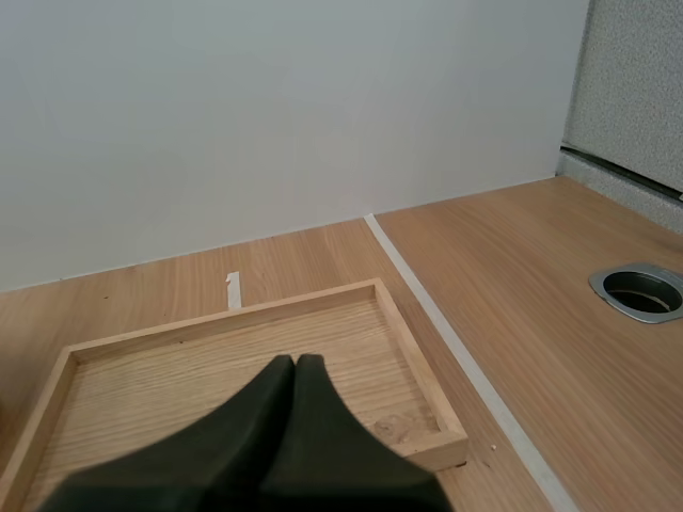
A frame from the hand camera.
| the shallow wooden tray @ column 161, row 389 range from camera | 29.9 centimeters |
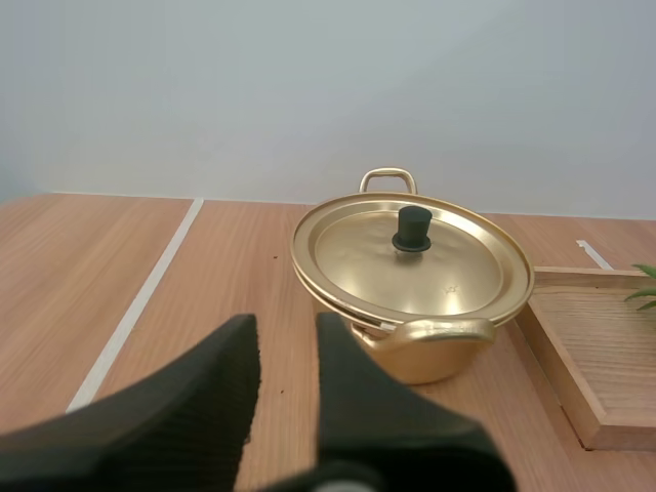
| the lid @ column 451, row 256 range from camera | 27.5 centimeters |
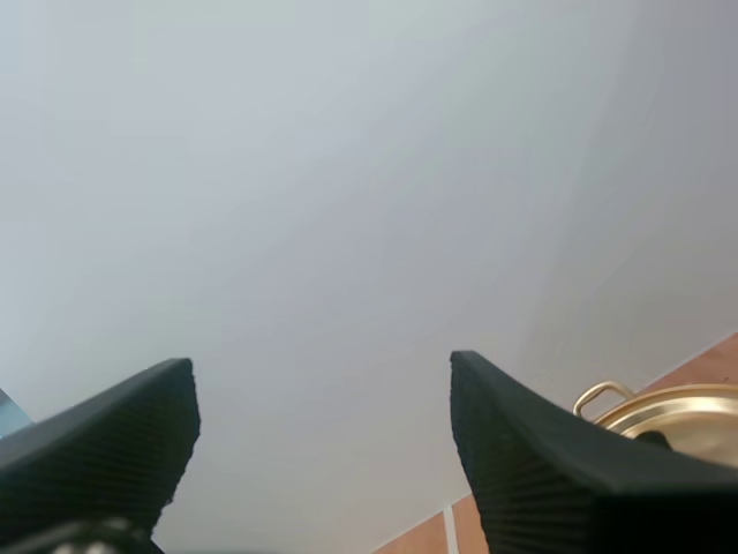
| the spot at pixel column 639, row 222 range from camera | 45.6 centimeters |
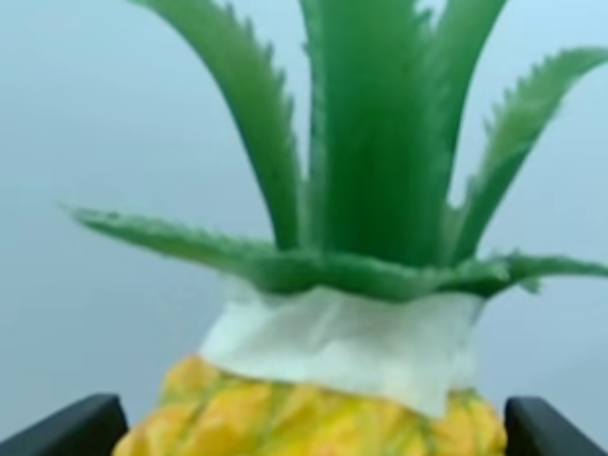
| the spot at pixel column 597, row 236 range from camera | 35.8 centimeters |
